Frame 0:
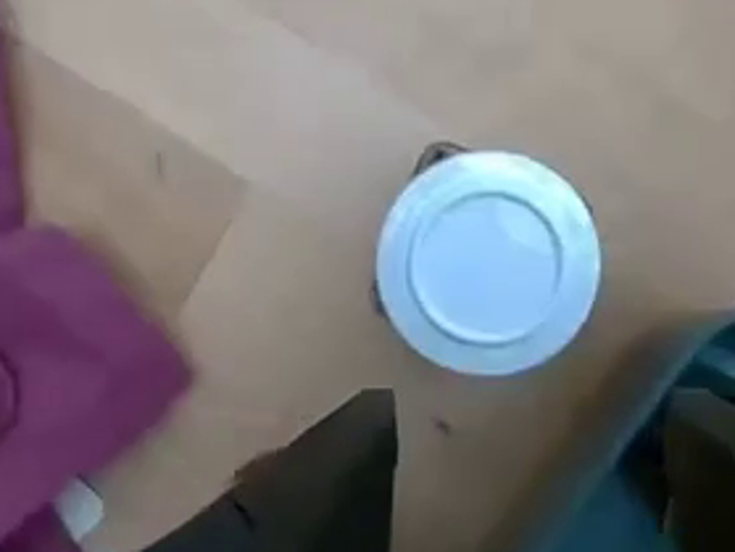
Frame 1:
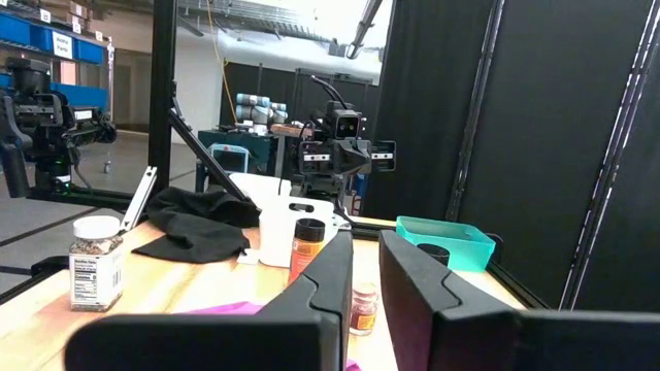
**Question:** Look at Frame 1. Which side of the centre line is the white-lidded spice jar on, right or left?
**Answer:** left

